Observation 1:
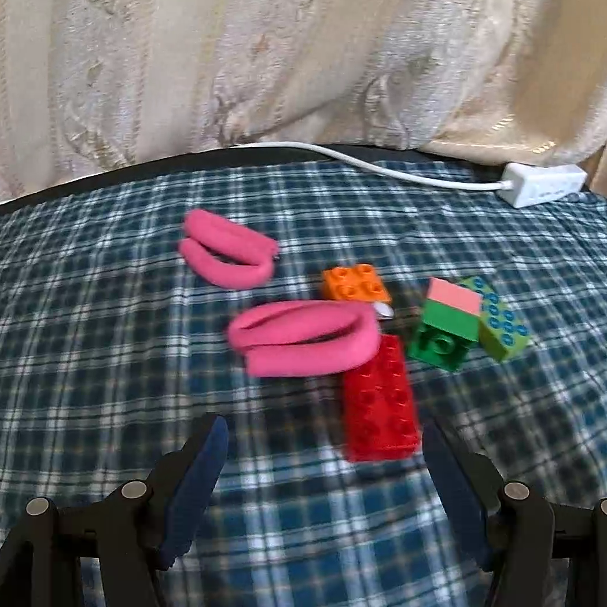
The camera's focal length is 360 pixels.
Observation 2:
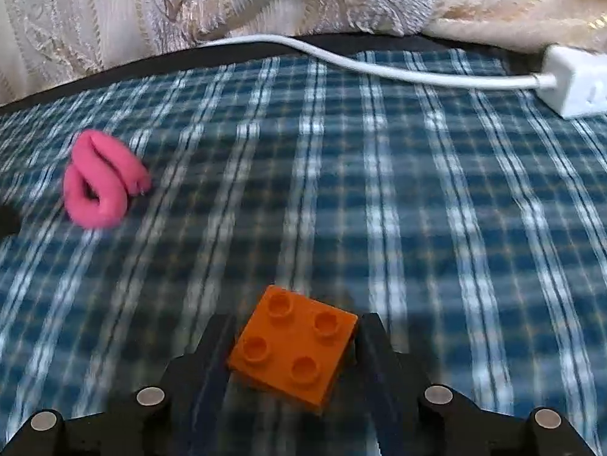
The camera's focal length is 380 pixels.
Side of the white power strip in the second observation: right.
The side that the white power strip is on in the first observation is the right.
